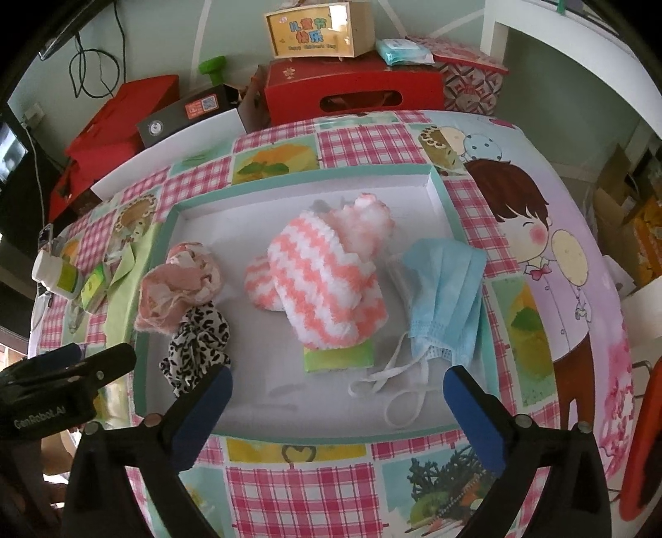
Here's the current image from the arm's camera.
Need depth of the spot at pixel x=395, y=170 from the camera. Use millimeters. No need to be exact. Answer: About 227 millimeters.
Does the spot at pixel x=352, y=281 lie farther from the camera than the spot at pixel x=468, y=193? Return a boolean. Answer: False
What depth does the camera see the spot at pixel x=291, y=282 at, in millimeters? No need to be exact. Answer: Maybe 158 millimeters.
Quick one: the spot at pixel x=268, y=371 or the spot at pixel x=293, y=273, which is farther out from the camera? Answer: It would be the spot at pixel x=268, y=371.
Length of the straight line joining the spot at pixel x=293, y=273 and the spot at pixel x=395, y=170, in millimeters? No need to be exact. Answer: That's roughly 154 millimeters.
What distance separates the spot at pixel x=401, y=396 from the camera, in millimeters? No need to be exact. Answer: The spot at pixel x=401, y=396 sits about 169 millimeters away.
